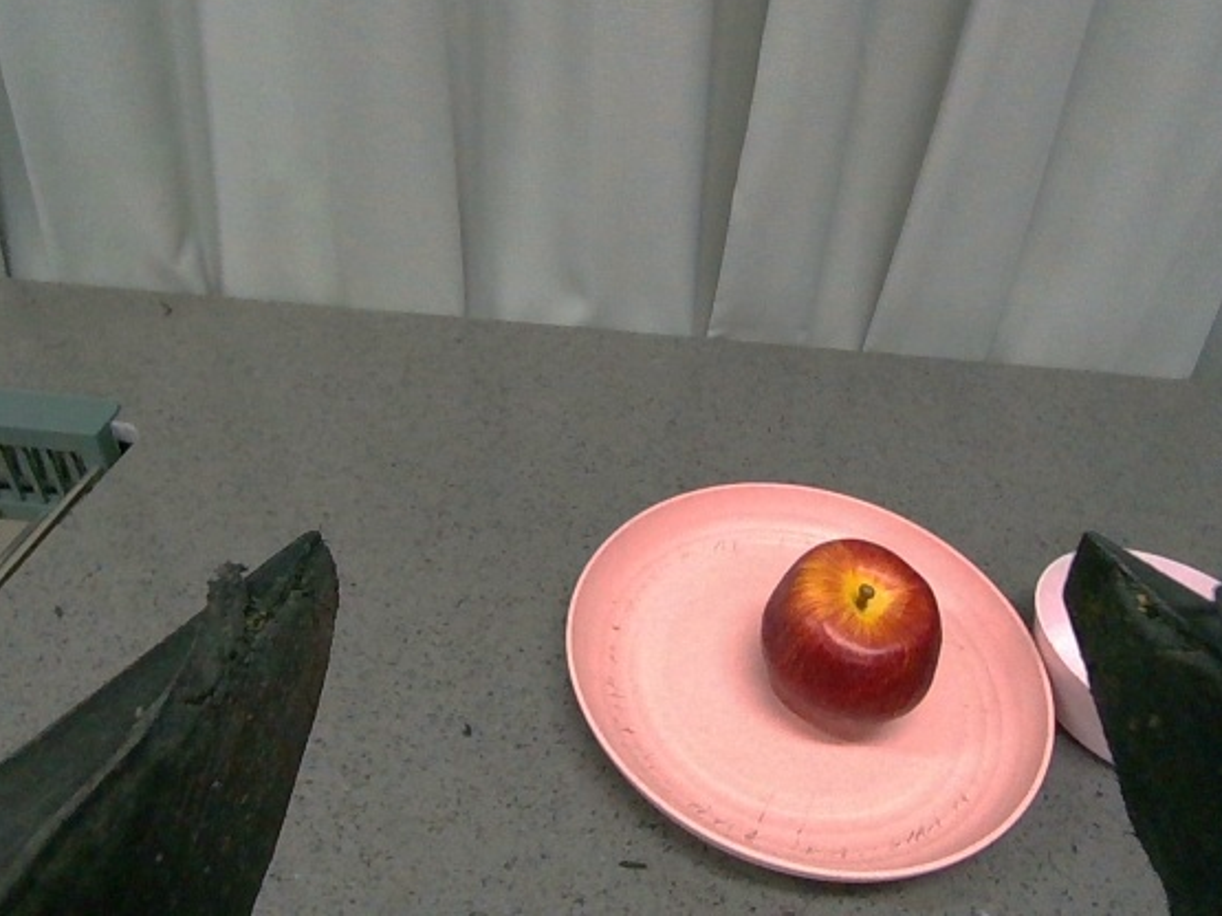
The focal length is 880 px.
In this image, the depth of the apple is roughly 37 centimeters.
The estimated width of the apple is 7 centimeters.
